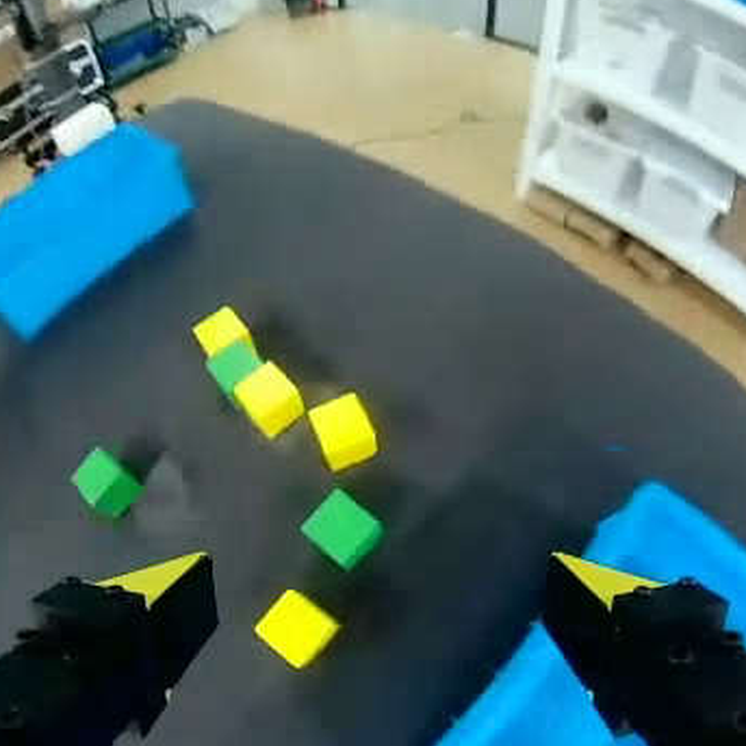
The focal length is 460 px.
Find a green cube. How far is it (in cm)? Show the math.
Location: (341, 525)
Edge pixels: (319, 508), (368, 551)
Size in the image = √((368 − 319)² + (551 − 508)²) = 65 px
Real size ≈ 3.4 cm
Depth = focal length × real size ÷ size in the image = 460 × 3.4 ÷ 65 = 24.1 cm
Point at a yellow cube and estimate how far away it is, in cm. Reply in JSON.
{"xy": [298, 627], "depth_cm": 20.1}
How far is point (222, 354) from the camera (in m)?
0.282
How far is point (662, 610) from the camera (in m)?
0.075
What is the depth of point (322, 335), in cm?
32.0
